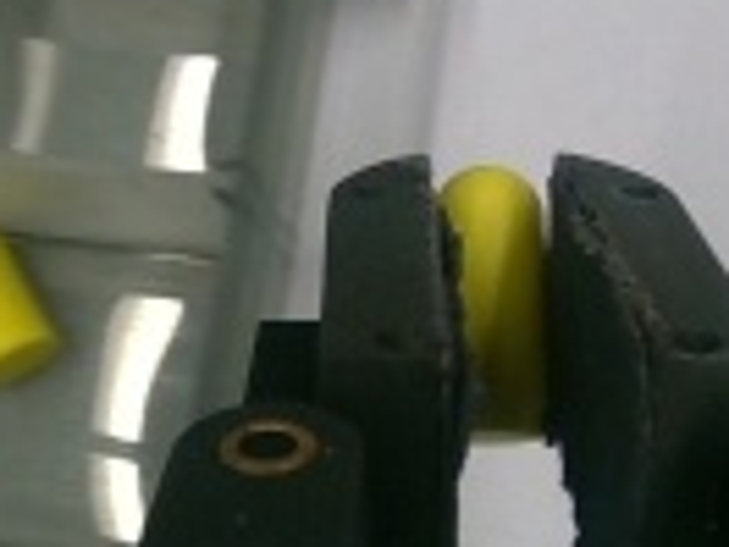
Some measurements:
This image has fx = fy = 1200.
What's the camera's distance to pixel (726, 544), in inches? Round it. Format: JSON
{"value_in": 3}
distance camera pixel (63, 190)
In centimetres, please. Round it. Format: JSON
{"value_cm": 15}
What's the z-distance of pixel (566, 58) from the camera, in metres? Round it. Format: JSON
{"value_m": 0.19}
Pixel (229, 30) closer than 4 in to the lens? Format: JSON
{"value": false}
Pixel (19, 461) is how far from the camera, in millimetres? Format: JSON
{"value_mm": 180}
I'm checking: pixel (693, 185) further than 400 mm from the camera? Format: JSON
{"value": false}
